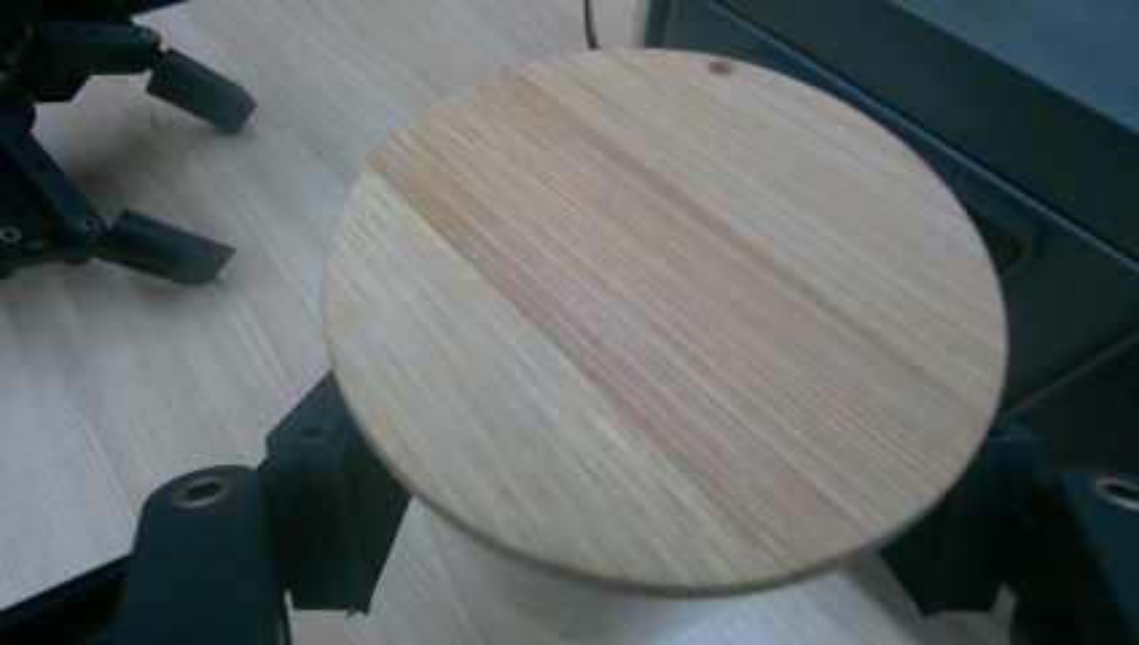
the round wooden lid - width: 7.3 cm.
